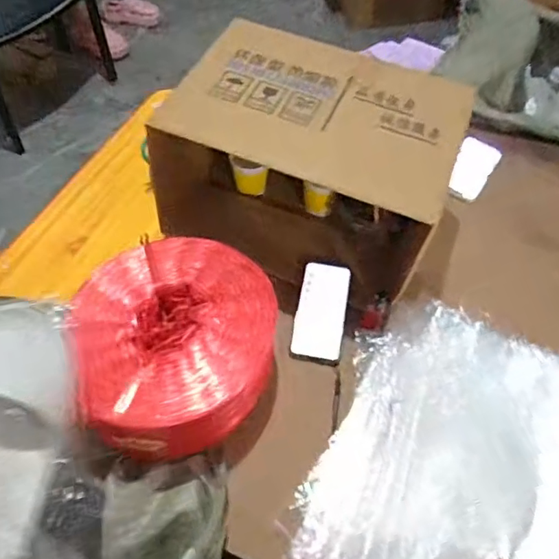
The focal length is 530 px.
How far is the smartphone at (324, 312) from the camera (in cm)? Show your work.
Opposite edges: (329, 264), (314, 361)
True span parallel to the image plane ≈ 15.1 cm
Span in pixels = √((329 − 314)² + (361 − 264)²) = 98 px
Depth = focal length × true span / span in pixels = 530 × 15.1 / 98 = 81.7 cm
